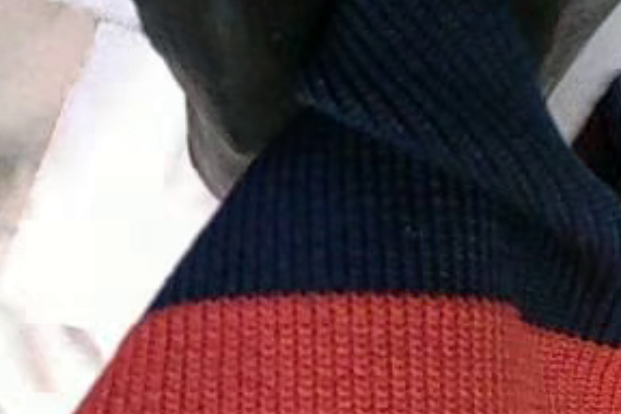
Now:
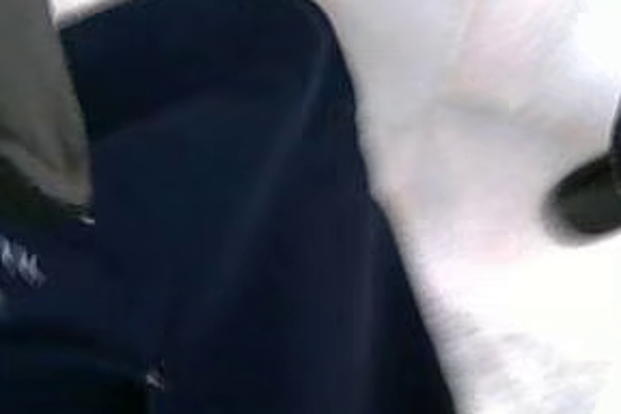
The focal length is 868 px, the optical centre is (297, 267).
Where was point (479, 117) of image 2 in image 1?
out of view
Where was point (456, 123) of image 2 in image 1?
out of view
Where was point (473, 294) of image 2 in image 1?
out of view
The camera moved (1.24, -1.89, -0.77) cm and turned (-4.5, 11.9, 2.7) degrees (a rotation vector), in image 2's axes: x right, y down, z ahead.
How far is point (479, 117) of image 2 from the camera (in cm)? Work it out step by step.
Match in image 1: out of view, so can't triangulate
Depth by eye ≈ 73.2 cm
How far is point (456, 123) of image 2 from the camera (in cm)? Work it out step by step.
Match in image 1: out of view, so can't triangulate
Depth by eye ≈ 73.6 cm
